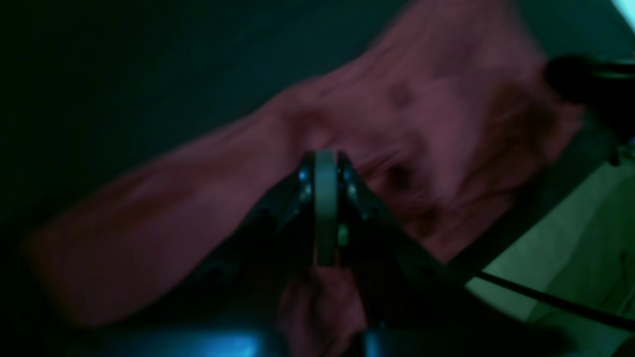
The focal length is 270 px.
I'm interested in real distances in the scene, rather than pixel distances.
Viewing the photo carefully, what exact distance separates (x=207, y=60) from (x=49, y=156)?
0.360ft

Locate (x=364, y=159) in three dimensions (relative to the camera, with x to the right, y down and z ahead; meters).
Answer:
(0.035, -0.014, 0.200)

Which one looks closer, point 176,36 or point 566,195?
point 176,36

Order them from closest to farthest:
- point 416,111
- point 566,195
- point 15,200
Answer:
1. point 15,200
2. point 416,111
3. point 566,195

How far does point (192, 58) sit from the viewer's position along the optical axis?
0.601 feet

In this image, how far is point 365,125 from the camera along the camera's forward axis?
0.20 metres

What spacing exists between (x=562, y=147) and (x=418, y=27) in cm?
19.5

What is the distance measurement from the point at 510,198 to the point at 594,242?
1.76 m

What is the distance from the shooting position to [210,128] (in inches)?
7.21

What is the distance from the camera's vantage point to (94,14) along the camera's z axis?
0.17m

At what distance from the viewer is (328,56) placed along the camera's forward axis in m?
0.21

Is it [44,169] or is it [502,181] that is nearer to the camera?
[44,169]

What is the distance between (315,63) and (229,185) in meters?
0.11

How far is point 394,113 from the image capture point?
0.688 ft

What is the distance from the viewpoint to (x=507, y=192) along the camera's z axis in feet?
0.81

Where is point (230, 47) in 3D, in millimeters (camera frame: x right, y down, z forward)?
(-60, -91, 190)

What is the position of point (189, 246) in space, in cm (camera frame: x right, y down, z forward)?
(-8.1, 4.3, 17.3)

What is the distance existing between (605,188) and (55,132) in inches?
84.04

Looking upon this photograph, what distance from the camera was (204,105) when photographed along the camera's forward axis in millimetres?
183

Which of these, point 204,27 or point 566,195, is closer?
point 204,27

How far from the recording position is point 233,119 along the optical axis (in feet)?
0.61

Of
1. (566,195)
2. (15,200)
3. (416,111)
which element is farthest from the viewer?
(566,195)

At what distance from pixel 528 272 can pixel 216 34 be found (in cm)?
166.0
